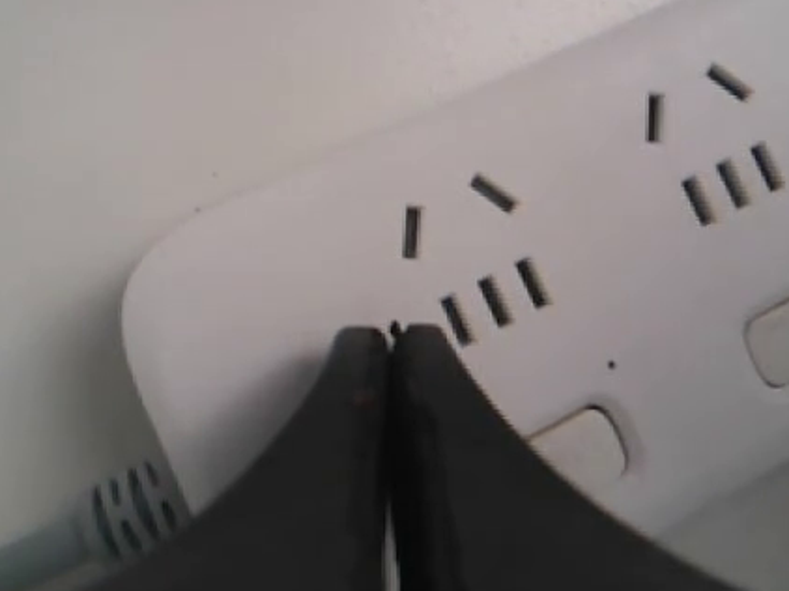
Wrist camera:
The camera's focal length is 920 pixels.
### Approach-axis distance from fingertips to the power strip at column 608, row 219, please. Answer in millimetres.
28 millimetres or so.

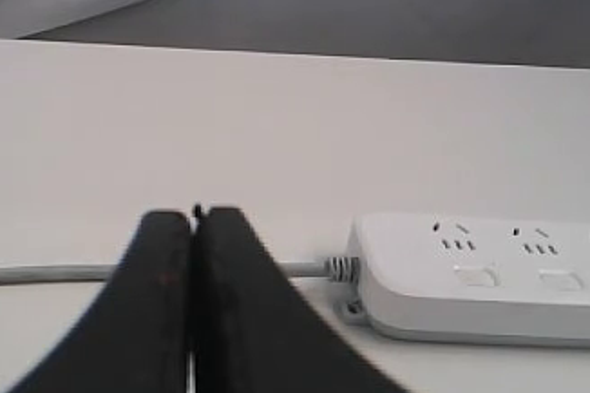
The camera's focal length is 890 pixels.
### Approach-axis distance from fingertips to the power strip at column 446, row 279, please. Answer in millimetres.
255 millimetres or so.

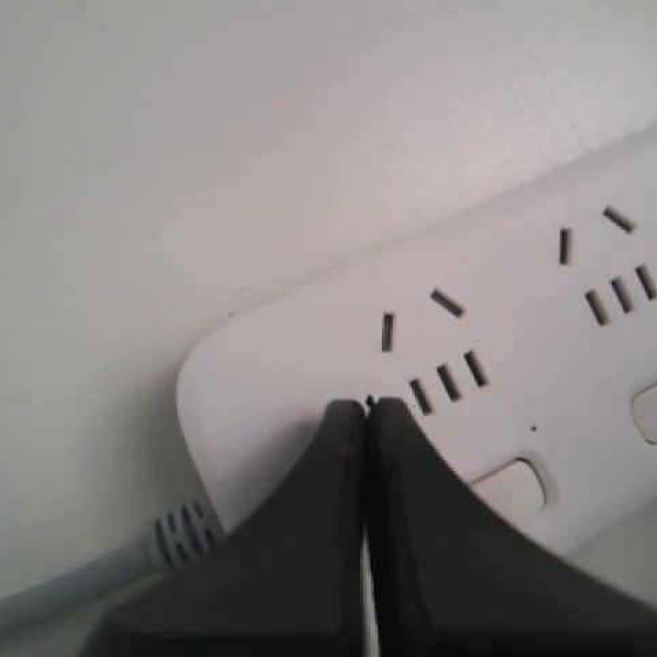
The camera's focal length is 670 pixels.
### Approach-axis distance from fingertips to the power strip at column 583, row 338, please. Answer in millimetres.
28 millimetres or so.

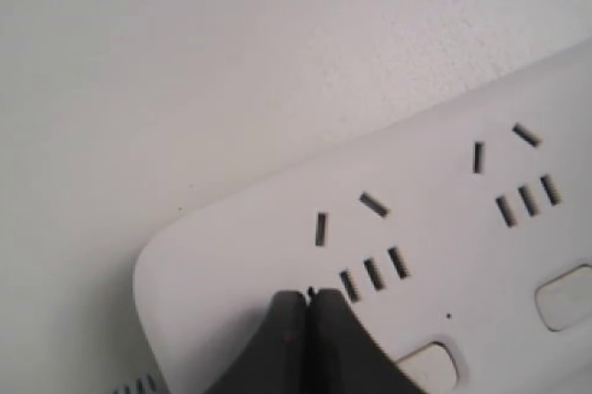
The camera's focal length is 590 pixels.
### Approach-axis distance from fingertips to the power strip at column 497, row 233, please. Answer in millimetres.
28 millimetres or so.

